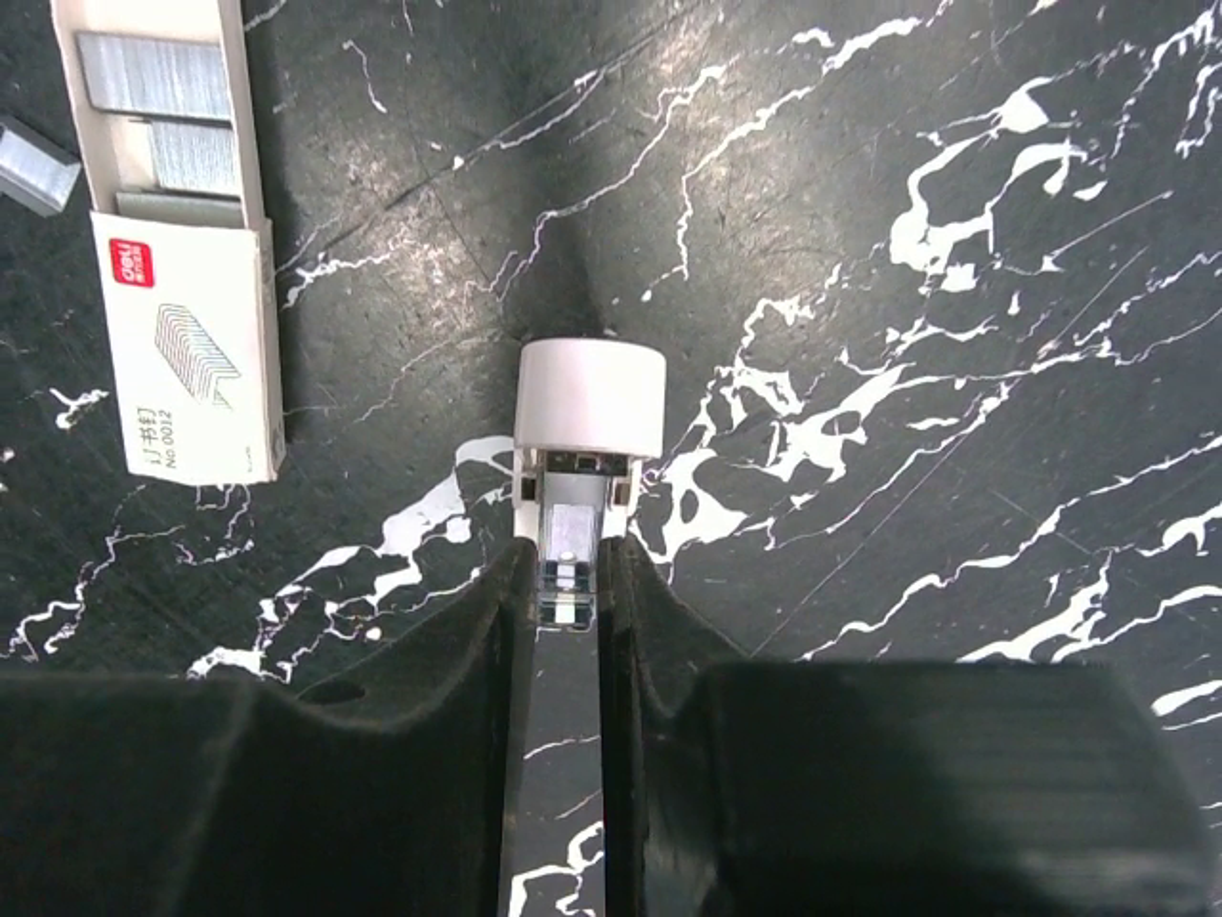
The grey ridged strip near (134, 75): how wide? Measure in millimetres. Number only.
13
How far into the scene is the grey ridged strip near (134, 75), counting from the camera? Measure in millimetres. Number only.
134
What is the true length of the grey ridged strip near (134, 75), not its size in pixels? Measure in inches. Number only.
1.0
